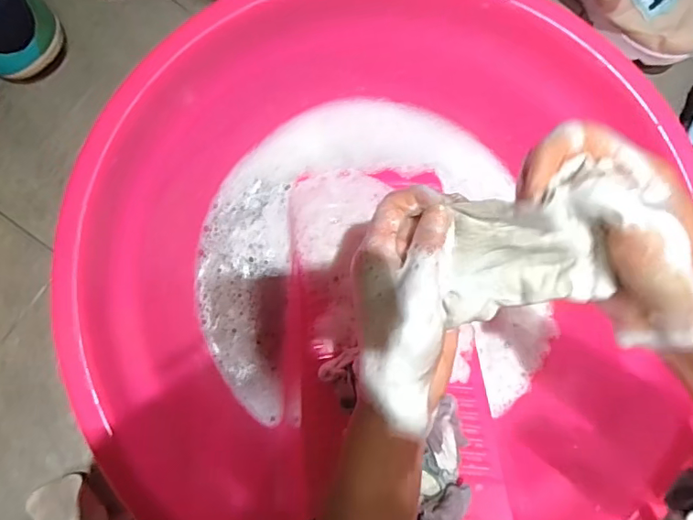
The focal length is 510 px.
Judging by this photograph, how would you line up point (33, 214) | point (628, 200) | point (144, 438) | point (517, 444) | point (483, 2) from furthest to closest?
point (33, 214) → point (517, 444) → point (483, 2) → point (144, 438) → point (628, 200)

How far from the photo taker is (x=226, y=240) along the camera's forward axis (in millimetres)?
511

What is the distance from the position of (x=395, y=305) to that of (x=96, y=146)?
26.1 cm

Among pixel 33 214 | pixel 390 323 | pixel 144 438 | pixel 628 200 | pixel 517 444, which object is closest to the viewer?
pixel 628 200

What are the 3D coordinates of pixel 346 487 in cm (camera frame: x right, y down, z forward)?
(-0.1, 12.7, 29.7)

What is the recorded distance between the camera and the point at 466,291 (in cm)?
30.6

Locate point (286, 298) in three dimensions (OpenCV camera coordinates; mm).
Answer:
(-61, 38, 512)

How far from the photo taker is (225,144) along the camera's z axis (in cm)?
49.3

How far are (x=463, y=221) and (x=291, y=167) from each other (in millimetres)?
261

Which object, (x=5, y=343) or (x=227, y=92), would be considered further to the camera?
(x=5, y=343)

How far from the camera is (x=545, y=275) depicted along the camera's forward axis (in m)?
0.296

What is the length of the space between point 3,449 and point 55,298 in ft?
0.807

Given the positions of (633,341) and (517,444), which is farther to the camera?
(517,444)

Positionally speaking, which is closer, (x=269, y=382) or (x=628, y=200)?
(x=628, y=200)

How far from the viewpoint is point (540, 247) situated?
0.916 feet

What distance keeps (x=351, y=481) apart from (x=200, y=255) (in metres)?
0.286

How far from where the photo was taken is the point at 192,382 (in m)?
0.455

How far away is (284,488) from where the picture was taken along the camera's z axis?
0.437 meters

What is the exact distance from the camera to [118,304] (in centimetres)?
40.3

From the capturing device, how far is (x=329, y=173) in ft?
1.718

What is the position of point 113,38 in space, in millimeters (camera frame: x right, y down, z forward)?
(-262, -250, 544)

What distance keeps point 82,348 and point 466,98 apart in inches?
15.98

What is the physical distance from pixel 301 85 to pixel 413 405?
1.094 feet
